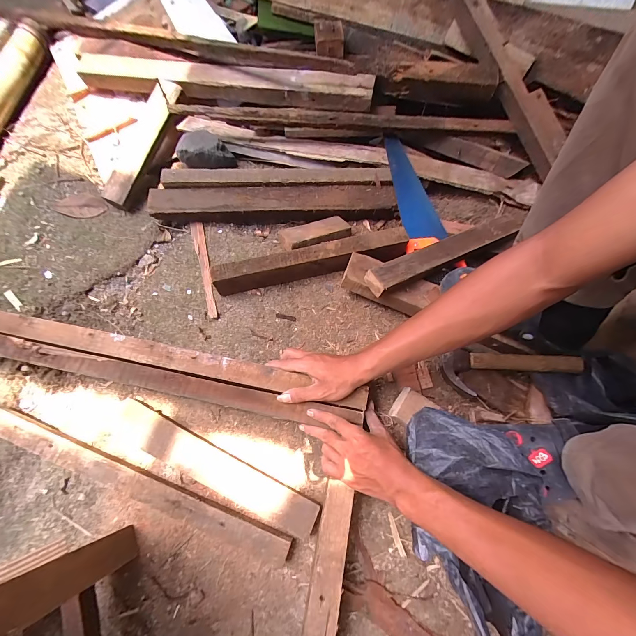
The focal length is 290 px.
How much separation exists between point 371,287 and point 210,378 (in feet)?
1.023

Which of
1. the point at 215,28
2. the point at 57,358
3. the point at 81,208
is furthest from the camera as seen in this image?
the point at 215,28

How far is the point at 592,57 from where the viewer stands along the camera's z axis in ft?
2.216

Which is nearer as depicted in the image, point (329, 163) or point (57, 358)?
point (57, 358)

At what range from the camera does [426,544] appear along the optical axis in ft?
1.180

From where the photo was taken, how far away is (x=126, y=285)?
60.9 cm

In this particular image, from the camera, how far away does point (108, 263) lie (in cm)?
61.4

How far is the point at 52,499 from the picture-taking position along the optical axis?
17.18 inches

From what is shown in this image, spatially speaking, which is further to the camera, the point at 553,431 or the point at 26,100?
the point at 26,100

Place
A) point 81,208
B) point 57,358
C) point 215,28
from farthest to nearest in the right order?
1. point 215,28
2. point 81,208
3. point 57,358

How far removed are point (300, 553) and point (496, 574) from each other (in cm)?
27.1

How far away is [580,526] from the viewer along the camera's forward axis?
420mm

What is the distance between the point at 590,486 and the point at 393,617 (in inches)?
12.20

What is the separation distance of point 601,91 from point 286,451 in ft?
1.848

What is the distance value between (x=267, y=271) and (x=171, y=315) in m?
0.211

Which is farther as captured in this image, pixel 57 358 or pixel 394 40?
pixel 394 40

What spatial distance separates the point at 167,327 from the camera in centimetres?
55.0

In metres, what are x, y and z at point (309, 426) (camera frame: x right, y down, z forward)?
(-0.013, 0.166, 0.435)

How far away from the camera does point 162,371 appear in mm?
460

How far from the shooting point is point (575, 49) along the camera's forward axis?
2.229 feet

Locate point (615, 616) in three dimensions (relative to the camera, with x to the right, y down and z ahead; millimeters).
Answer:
(204, 205, 196)

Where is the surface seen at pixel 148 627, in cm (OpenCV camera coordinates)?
(-23.0, 41.9, 38.4)

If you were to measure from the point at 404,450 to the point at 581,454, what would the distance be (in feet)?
0.753
